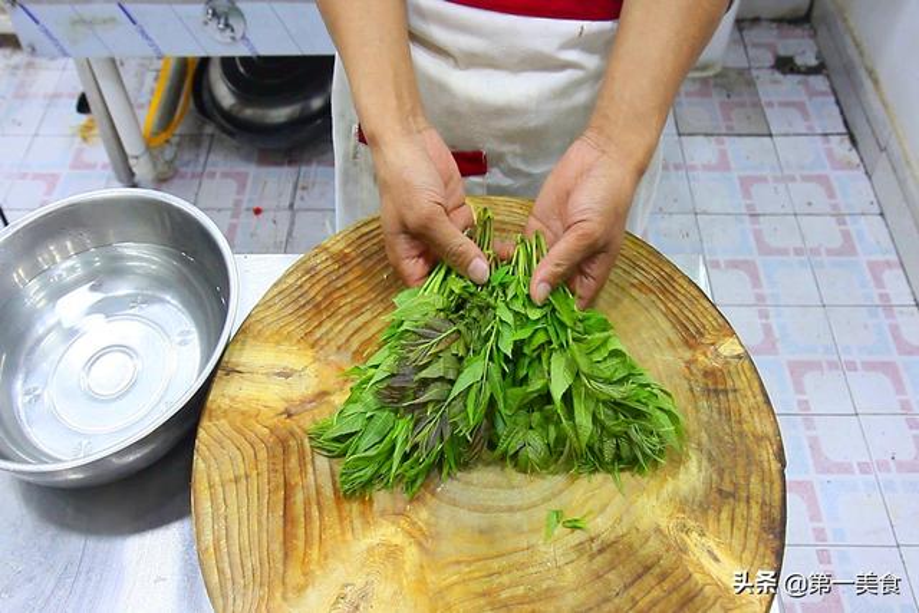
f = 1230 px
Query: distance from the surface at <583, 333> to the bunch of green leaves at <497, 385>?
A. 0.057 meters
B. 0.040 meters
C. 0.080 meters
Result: C
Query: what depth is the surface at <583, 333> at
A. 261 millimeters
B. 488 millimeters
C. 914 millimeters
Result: C
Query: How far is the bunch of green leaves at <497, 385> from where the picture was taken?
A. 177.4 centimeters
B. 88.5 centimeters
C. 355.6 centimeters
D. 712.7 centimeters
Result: B
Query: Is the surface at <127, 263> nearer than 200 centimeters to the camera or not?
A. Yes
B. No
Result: A
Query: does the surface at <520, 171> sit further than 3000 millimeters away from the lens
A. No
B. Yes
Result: A
